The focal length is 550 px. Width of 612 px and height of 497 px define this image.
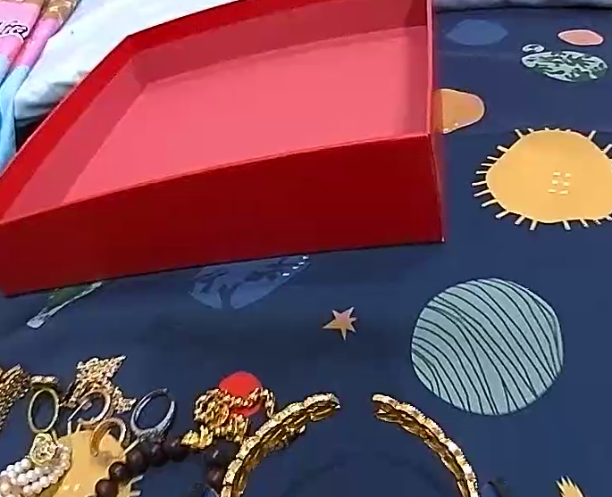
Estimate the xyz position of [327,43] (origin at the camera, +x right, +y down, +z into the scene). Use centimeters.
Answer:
(1.3, -15.2, 38.9)

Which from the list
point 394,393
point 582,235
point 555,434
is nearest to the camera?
point 555,434

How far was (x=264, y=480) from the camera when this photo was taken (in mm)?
162

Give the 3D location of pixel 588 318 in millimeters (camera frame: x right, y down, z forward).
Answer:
(94, 21, 167)

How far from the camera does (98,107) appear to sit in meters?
0.383

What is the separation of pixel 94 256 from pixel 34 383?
0.064m

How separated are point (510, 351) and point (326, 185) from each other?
0.286ft

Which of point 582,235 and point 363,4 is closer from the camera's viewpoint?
point 582,235

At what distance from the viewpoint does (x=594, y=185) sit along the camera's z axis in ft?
0.698

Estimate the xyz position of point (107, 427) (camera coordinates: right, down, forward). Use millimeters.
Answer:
(-78, 66, 196)

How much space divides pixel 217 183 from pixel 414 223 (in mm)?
75

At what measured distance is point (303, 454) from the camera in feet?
0.540

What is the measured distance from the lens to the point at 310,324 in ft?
0.644

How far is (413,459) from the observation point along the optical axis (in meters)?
0.153

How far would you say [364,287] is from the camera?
0.200m

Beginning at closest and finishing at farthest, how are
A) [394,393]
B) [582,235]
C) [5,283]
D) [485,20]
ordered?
[394,393]
[582,235]
[5,283]
[485,20]

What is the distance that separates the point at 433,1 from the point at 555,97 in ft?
0.504

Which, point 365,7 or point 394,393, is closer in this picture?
point 394,393

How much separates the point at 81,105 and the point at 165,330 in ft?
0.731

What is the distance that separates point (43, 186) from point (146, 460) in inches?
8.44

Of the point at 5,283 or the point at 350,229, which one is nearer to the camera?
the point at 350,229

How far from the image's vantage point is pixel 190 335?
0.214m

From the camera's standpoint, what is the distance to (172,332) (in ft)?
0.718
